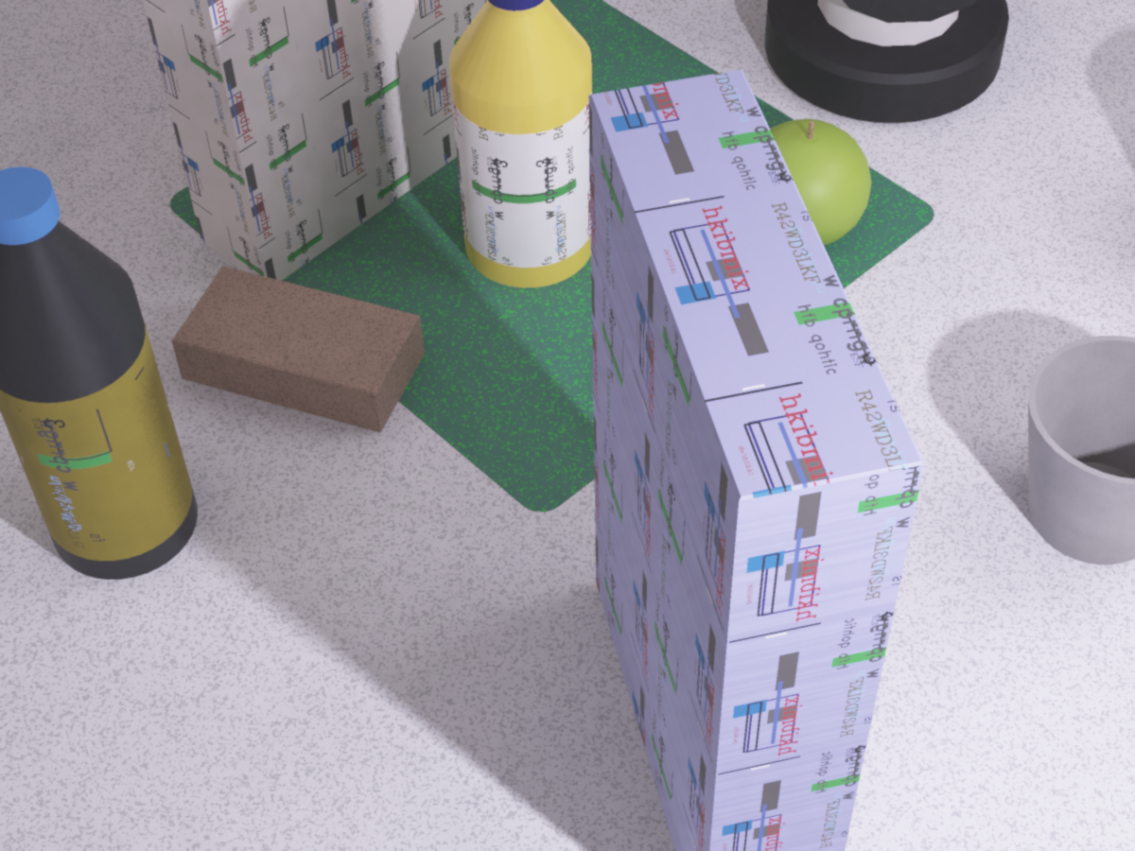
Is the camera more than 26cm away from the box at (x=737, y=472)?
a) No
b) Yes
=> b
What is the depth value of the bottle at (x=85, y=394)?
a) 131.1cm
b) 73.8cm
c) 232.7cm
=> b
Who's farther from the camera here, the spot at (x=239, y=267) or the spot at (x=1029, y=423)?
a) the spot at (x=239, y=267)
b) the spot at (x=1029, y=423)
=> a
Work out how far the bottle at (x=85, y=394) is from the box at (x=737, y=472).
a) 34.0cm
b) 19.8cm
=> a
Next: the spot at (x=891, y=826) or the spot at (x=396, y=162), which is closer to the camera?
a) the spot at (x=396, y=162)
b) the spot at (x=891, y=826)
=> b
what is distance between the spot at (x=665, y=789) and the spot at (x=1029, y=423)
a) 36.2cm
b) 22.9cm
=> b
